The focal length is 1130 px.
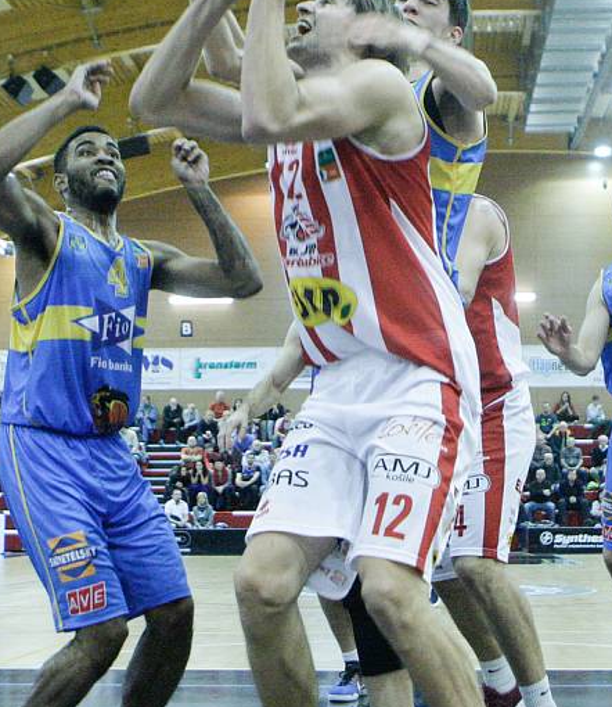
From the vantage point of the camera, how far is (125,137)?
87.6 ft

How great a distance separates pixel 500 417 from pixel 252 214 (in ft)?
85.4

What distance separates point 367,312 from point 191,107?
2.59 ft

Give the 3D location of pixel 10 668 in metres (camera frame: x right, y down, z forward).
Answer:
(-1.74, 1.86, 6.69)

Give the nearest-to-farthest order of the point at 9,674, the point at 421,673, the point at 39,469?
the point at 421,673 < the point at 39,469 < the point at 9,674

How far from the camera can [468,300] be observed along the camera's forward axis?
13.6 feet

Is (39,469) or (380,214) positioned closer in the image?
(380,214)

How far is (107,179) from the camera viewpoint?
13.5 feet

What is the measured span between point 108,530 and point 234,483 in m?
18.2

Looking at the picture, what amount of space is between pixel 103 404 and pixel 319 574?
3.90ft

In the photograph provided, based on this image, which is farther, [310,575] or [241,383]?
[241,383]

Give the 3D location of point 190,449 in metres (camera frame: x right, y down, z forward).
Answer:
(-2.30, 1.92, 22.51)

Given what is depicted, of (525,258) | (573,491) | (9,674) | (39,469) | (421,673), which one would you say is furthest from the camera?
(525,258)

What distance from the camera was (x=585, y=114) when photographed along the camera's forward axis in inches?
1064

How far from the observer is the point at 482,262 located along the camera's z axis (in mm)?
4179

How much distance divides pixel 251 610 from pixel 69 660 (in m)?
0.95

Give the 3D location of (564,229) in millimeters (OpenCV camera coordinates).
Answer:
(6823, -3275, 29699)

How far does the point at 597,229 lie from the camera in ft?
97.1

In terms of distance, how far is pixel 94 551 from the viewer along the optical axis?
3.66 metres

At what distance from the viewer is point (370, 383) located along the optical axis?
9.92 feet

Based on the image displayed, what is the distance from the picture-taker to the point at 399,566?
2796mm

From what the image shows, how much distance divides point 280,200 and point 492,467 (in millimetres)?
1493

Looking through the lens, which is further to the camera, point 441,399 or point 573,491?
point 573,491
